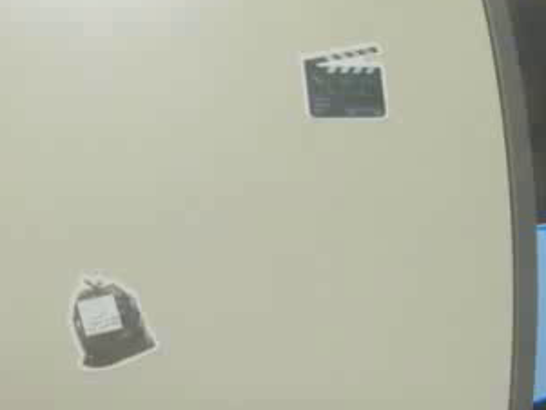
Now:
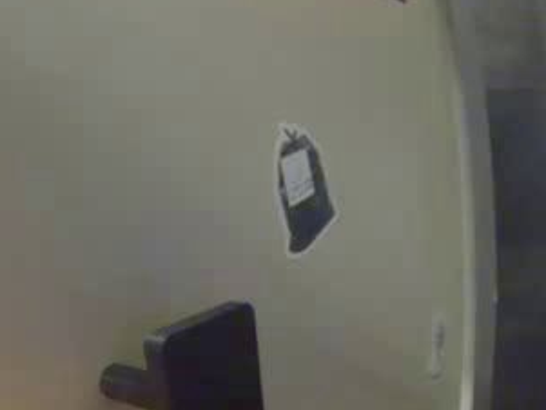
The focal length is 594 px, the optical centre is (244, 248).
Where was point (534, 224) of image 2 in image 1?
hidden
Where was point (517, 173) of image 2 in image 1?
hidden
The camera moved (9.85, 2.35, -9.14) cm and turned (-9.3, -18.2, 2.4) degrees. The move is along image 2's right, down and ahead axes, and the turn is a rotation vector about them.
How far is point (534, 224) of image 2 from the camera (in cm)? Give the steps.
Same point in image 1: hidden, so can't triangulate
Depth by eye ≈ 74.9 cm
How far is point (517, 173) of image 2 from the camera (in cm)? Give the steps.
Same point in image 1: hidden, so can't triangulate
Depth by eye ≈ 74.1 cm
